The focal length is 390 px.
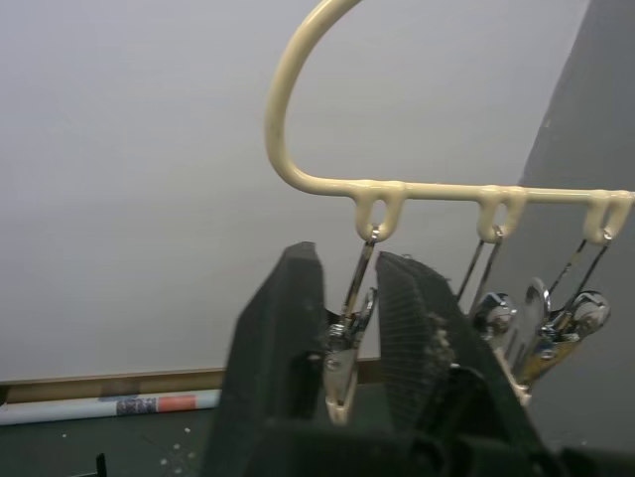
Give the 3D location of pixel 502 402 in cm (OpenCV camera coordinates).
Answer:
(3.0, 2.6, 6.2)

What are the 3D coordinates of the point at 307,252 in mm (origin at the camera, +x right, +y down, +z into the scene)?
(-2, 3, 91)

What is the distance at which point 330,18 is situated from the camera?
0.394 ft

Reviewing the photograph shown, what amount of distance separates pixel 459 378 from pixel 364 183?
0.277 feet

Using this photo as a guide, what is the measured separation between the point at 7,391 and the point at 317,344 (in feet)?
3.85

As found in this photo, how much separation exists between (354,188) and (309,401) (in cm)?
8.8

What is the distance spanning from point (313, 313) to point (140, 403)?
3.720 ft

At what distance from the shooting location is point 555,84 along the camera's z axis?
836mm

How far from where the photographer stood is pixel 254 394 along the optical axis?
0.194ft

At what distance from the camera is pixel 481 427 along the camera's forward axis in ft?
0.21

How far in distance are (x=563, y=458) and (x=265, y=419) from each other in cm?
4.0

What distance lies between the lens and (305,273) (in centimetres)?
8.1

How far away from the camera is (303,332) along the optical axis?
67 mm

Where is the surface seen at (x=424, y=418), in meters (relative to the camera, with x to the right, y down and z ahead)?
(0.018, 0.031, 0.067)

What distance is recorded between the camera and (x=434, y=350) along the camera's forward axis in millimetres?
68

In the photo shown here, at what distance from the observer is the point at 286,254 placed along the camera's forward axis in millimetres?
91

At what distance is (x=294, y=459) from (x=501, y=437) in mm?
32

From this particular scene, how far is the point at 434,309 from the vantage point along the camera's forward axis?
74 millimetres
